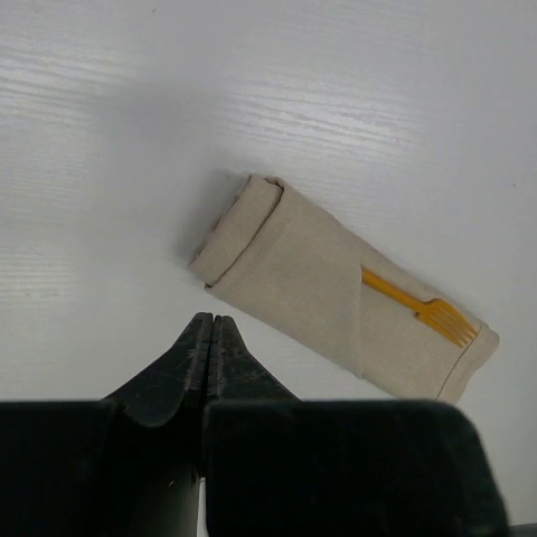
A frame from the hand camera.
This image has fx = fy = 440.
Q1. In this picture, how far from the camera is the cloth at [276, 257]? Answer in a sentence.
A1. The range from the camera to the cloth at [276, 257] is 27.2 centimeters.

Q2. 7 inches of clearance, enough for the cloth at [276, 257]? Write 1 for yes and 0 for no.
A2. 1

